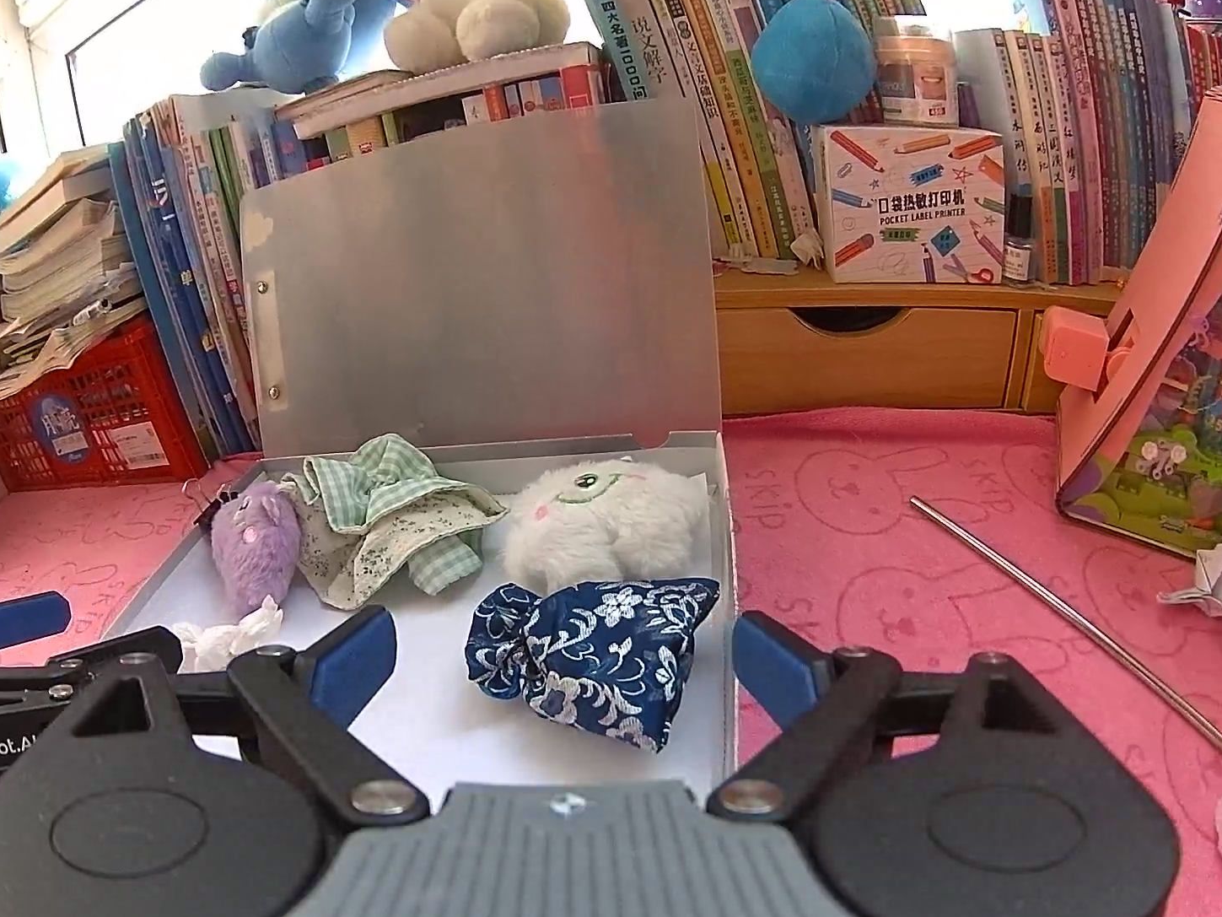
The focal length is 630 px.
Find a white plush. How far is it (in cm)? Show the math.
Pixel: (607, 520)
Edge pixels: (502, 536), (709, 508)
Apparent size = √((709 − 502)² + (536 − 508)²) = 209 px
Physical size ≈ 9.6 cm
Depth = focal length × physical size / apparent size = 630 × 9.6 / 209 = 28.9 cm
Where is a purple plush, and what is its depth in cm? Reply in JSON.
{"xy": [254, 539], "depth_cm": 28.8}
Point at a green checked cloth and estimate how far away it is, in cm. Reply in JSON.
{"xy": [387, 520], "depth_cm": 29.6}
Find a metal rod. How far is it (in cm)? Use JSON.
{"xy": [1084, 627], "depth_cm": 20.6}
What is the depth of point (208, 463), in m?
0.47
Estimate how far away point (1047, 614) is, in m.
0.22
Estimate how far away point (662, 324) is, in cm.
34.0
